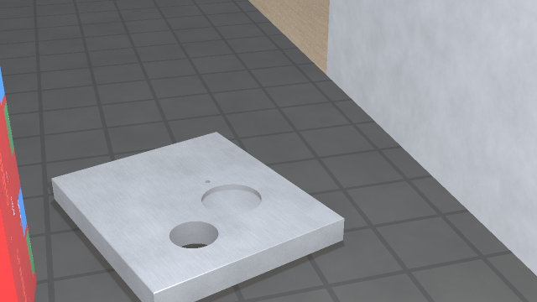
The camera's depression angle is 27 degrees.
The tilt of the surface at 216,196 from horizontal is 1 degree.
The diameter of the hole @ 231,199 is 44 millimetres.
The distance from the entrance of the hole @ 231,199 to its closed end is 4 millimetres.
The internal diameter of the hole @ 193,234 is 33 millimetres.
